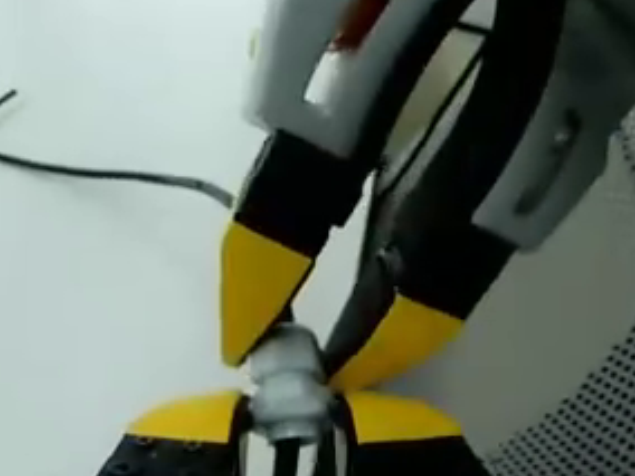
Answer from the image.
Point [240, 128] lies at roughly 34.1 centimeters from the camera.
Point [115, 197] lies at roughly 28.2 centimeters from the camera.
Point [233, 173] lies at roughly 31.1 centimeters from the camera.
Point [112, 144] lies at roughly 31.1 centimeters from the camera.
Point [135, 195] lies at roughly 28.5 centimeters from the camera.
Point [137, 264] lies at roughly 25.4 centimeters from the camera.
